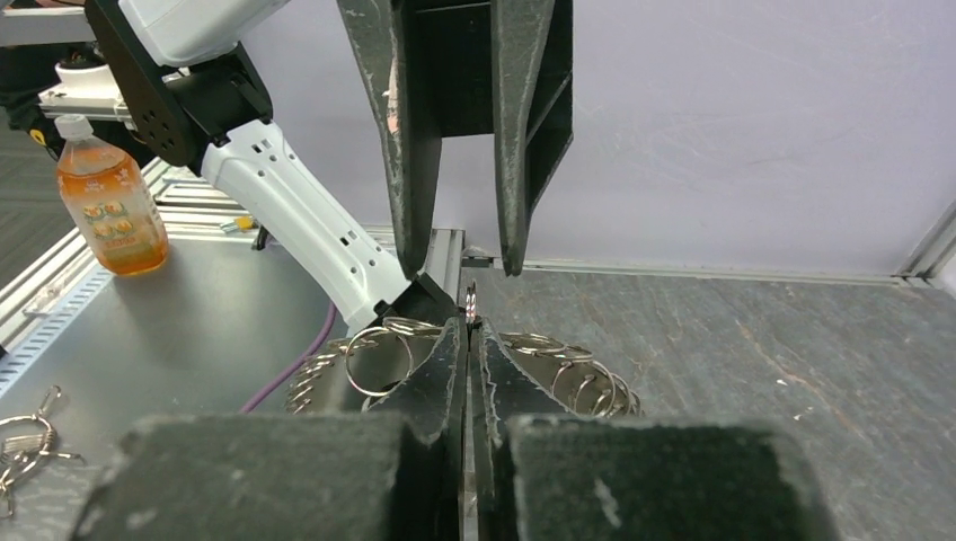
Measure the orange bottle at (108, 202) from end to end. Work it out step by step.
Physical size ≈ 20.4 cm
Opposite edges: (70, 115), (140, 273)
Size in the image = √((140 − 70)² + (273 − 115)²) = 173 px
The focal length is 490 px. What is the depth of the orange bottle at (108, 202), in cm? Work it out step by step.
Distance = focal length × physical size ÷ size in the image = 490 × 20.4 ÷ 173 = 57.8 cm
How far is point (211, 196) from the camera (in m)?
0.803
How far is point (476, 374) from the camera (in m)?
0.101
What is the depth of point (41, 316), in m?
0.592
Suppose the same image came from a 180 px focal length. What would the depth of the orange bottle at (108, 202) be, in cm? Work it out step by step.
Distance = focal length × physical size ÷ size in the image = 180 × 20.4 ÷ 173 = 21.2 cm
